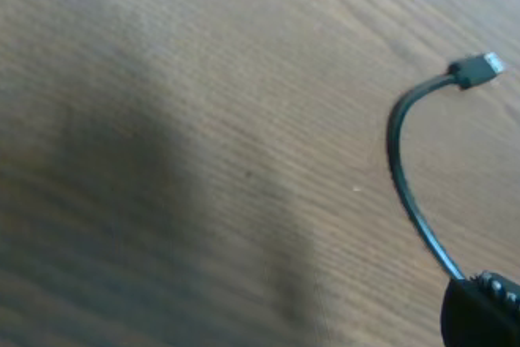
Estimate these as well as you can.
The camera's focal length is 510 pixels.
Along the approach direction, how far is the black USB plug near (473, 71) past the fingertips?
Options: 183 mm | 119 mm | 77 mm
183 mm
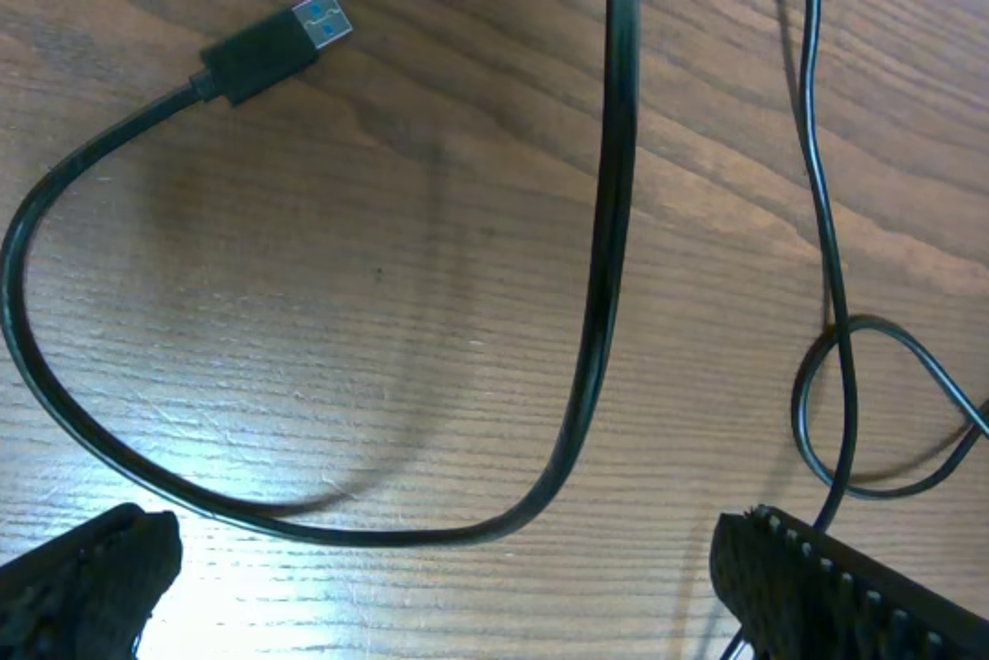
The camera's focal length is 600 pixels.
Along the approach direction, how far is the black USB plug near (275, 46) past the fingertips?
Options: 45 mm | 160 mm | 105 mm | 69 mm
105 mm
